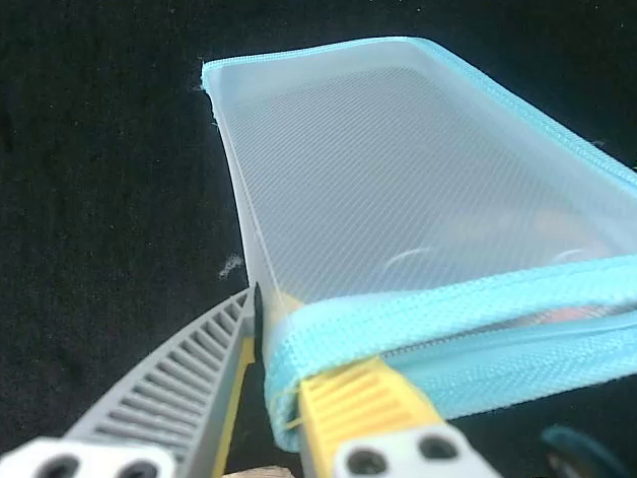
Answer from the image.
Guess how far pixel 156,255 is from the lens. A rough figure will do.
27 cm

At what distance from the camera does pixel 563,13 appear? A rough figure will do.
27 cm

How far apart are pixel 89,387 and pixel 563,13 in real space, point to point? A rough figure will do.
35 cm

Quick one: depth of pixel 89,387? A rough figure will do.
27 cm

